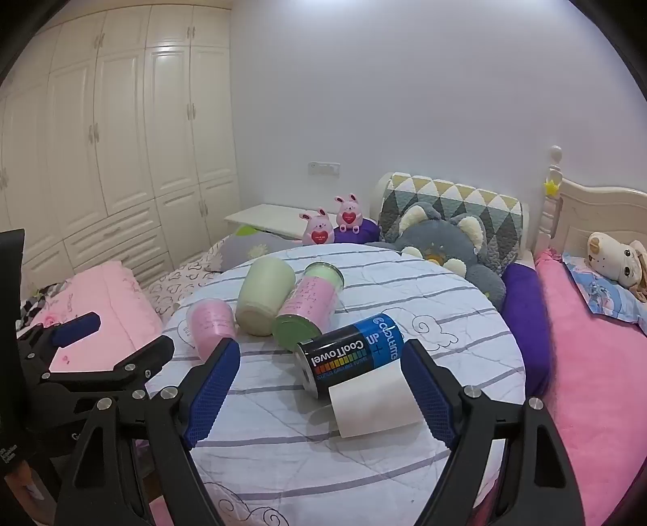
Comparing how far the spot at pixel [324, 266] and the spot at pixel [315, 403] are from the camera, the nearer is the spot at pixel [315, 403].
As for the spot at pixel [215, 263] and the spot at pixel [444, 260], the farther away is the spot at pixel [215, 263].
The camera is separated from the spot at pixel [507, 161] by 0.800 meters.
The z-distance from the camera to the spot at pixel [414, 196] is 1.024 meters.
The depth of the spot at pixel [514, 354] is 0.267 meters.
